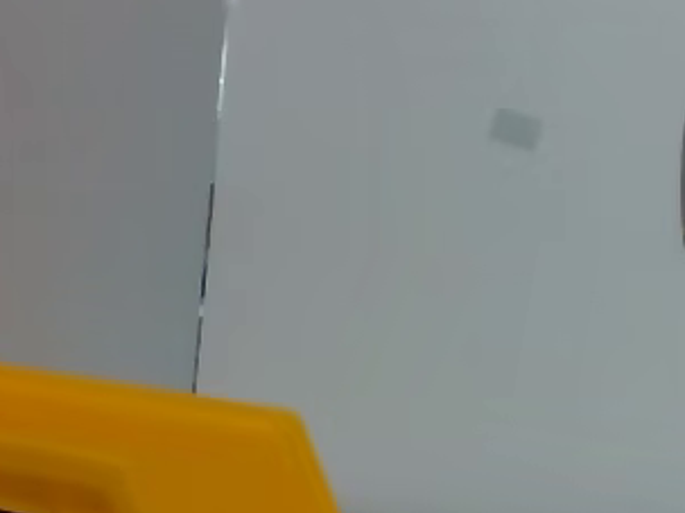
Query: Is it pixel [552, 125] or pixel [46, 170] that's closer to the camera? Answer in a sentence.
Result: The nearer one is pixel [46, 170].
Query: How far does pixel [536, 68] lie from the point of view of this shot (mm)? Tell me briefly.
Result: 859 mm, roughly.
Query: Depth estimate for pixel [557, 281], please. Report lengths in mm. Tell me briefly.
Result: 857 mm.
Query: Work out how far pixel [663, 127] is from the camera's viewpoint. Report lengths in mm. Answer in a sentence.
Result: I'd say 838 mm.
Query: Pixel [213, 281] — depth (mm)? Tell me briefly.
Result: Close to 923 mm.
Query: distance camera pixel [362, 303]
Report lengths in mm. Tell me briefly.
Result: Depth: 894 mm.
